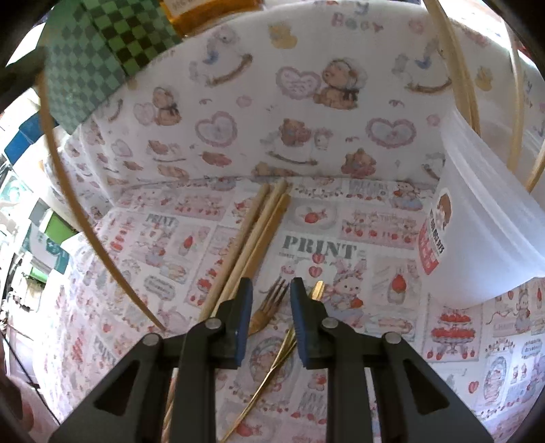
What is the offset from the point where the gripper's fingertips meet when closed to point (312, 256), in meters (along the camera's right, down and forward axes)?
(0.028, -0.018, 0.015)

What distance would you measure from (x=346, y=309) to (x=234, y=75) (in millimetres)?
168

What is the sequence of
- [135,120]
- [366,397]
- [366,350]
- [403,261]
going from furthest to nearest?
[135,120] > [403,261] > [366,350] > [366,397]

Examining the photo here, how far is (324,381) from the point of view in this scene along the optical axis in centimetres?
9.7

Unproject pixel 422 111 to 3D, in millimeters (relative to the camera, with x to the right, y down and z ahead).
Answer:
(98, -76, 91)

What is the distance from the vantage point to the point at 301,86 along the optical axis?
0.353 feet

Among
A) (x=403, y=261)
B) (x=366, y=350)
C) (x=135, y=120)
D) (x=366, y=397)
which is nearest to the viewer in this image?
(x=366, y=397)

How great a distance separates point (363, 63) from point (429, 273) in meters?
0.13

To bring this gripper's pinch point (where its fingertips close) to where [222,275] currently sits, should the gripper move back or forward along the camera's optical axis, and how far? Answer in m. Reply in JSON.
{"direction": "forward", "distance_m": 0.020}

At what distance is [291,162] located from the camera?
16.9 cm

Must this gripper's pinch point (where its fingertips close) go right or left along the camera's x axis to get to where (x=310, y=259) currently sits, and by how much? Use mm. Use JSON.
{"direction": "right", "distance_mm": 27}

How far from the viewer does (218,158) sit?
0.18 metres

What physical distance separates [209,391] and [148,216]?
23.1 centimetres

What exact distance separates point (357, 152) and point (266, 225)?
3.62 inches

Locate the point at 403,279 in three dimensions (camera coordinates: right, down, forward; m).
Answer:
(0.088, 0.033, 0.116)

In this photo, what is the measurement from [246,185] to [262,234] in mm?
63

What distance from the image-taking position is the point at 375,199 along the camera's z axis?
0.15 metres

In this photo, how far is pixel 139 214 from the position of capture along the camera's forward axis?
23.2 centimetres

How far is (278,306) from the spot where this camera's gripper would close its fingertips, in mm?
14

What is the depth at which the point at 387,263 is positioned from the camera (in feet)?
0.41

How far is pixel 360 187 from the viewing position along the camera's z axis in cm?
16.3

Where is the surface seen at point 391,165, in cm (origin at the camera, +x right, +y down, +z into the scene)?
(9.7, -5.2, 14.3)

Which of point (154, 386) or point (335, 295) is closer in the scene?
point (154, 386)

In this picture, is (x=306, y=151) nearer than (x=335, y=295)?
No

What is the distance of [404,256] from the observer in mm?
124

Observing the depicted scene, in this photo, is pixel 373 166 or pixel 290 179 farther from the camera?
pixel 290 179

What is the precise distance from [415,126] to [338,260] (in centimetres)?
11.0
